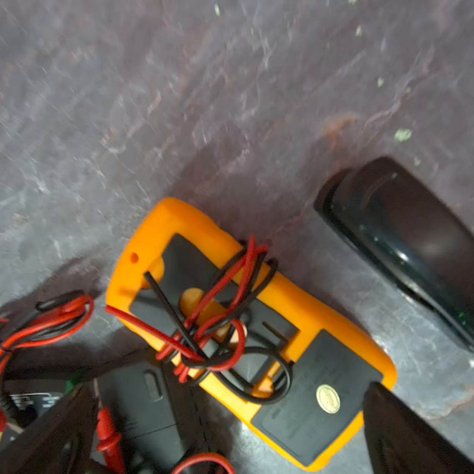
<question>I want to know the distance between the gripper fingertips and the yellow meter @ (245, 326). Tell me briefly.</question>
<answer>The straight-line distance between the gripper tips and the yellow meter @ (245, 326) is 3.8 centimeters.</answer>
